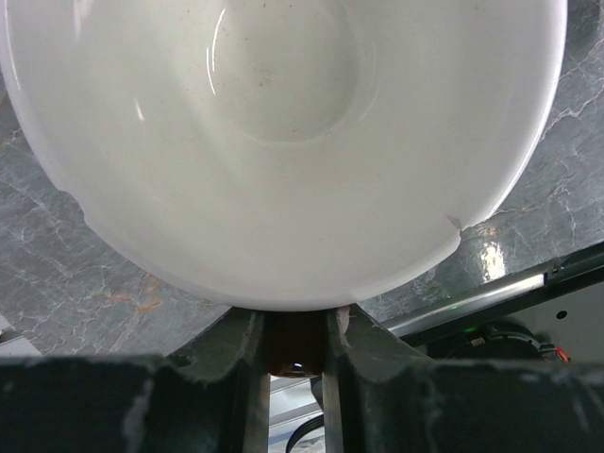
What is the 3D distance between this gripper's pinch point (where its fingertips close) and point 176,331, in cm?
10.9

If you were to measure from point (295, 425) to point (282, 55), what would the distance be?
226mm

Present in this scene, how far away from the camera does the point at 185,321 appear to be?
22.2 centimetres

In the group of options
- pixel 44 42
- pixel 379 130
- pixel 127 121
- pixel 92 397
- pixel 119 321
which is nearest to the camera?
pixel 92 397

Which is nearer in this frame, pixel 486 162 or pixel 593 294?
pixel 486 162

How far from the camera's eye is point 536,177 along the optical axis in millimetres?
198

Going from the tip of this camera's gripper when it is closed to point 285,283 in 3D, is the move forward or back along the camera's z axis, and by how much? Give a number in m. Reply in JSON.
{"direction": "back", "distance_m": 0.043}

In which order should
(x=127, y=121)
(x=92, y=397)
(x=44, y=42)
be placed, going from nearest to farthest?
(x=92, y=397), (x=44, y=42), (x=127, y=121)

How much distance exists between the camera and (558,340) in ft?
0.794

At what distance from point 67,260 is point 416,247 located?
0.562ft

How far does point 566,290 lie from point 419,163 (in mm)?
161

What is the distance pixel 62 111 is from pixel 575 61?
19.5cm

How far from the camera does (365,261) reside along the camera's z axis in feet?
0.362

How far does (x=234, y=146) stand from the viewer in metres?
0.149

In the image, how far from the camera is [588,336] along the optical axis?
243mm

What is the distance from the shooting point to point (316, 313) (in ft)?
0.338

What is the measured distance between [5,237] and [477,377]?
0.720 ft

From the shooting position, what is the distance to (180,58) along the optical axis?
137mm

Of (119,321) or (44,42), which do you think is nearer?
(44,42)

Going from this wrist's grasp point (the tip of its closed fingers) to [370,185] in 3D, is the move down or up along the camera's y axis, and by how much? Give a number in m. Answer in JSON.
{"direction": "up", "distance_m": 0.032}

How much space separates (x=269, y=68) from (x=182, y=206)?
0.228ft

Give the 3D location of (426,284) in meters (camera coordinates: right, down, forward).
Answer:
(0.068, 0.032, 0.223)

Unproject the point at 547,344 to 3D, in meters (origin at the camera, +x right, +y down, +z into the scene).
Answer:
(0.147, 0.071, 0.241)

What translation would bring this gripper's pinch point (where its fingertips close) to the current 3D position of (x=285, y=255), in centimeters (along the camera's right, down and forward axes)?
(-0.3, -1.1, -3.4)

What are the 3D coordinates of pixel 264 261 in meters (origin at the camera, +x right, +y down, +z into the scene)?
(-0.010, 0.010, 0.112)

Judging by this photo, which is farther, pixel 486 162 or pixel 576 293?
pixel 576 293

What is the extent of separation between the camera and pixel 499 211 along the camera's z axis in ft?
0.675
